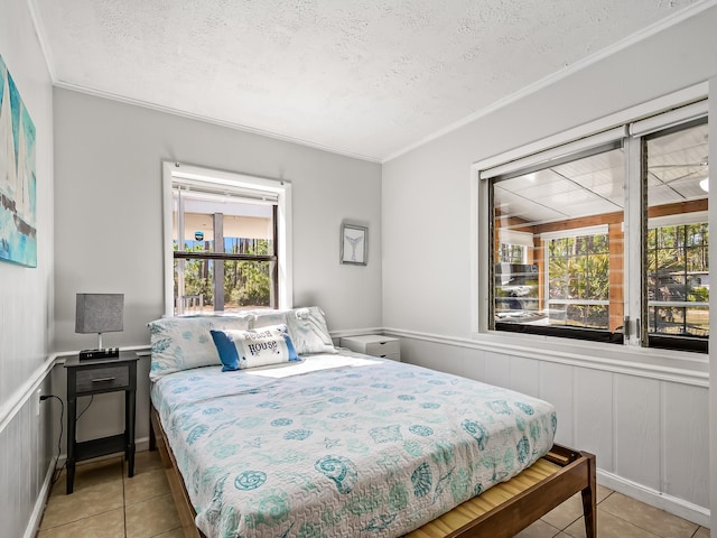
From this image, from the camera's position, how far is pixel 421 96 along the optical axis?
9.41 ft

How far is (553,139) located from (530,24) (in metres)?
0.80

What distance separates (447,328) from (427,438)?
2016mm

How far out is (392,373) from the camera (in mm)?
2445

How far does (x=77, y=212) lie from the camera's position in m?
2.71

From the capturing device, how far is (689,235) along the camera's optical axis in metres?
2.10

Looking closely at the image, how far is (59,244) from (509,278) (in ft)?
10.7

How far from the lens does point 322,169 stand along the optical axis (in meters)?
3.85

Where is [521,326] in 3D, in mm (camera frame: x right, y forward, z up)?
(1245, 2945, -441)

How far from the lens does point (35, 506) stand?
1956 mm

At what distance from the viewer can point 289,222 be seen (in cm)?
363

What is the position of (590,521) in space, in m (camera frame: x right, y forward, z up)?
(1.05, 1.75, -1.14)

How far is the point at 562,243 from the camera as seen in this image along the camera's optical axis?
272cm

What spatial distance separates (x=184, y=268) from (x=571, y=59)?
10.5 feet

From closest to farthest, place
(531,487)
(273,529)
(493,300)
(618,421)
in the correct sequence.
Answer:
(273,529) < (531,487) < (618,421) < (493,300)

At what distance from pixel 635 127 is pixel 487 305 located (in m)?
1.54

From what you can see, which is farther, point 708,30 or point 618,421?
point 618,421

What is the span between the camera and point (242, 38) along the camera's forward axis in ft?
7.10

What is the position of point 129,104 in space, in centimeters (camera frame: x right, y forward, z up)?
(-172, 290, 124)

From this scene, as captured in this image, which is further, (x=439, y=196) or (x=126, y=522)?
(x=439, y=196)

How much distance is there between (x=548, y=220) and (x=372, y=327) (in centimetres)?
206

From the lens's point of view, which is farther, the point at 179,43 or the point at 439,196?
the point at 439,196

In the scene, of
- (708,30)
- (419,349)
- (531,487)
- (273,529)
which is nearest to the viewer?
(273,529)
